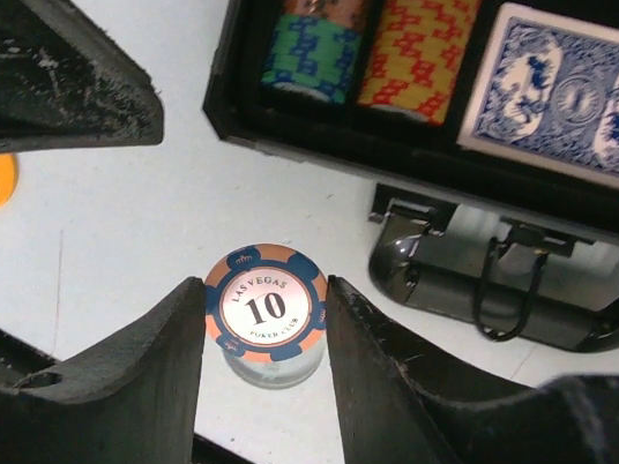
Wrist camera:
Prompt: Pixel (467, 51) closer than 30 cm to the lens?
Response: Yes.

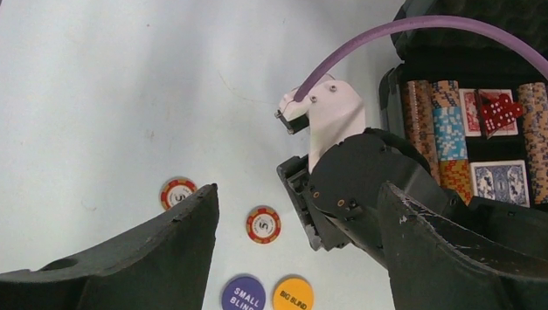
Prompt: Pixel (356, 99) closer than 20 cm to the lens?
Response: No.

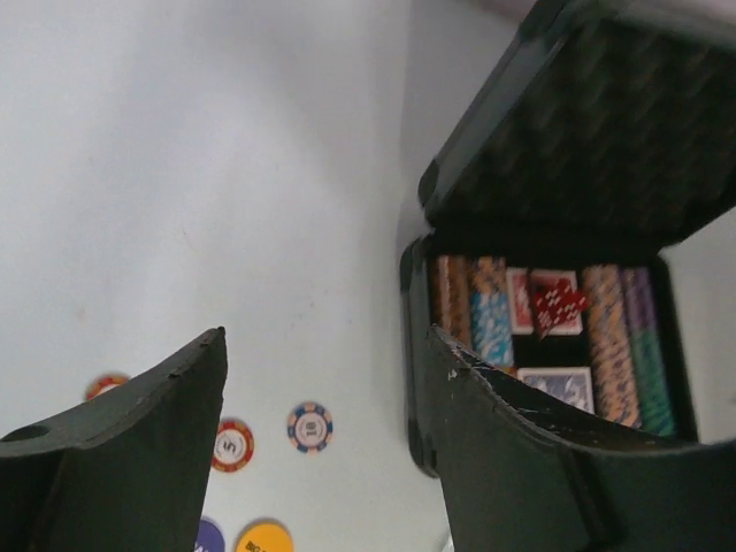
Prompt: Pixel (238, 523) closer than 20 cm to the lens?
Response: No.

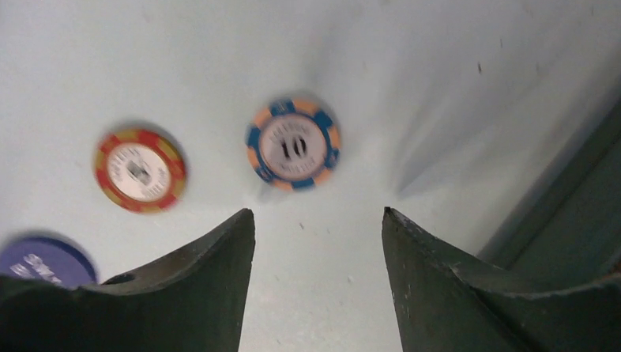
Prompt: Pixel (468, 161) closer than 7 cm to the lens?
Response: No.

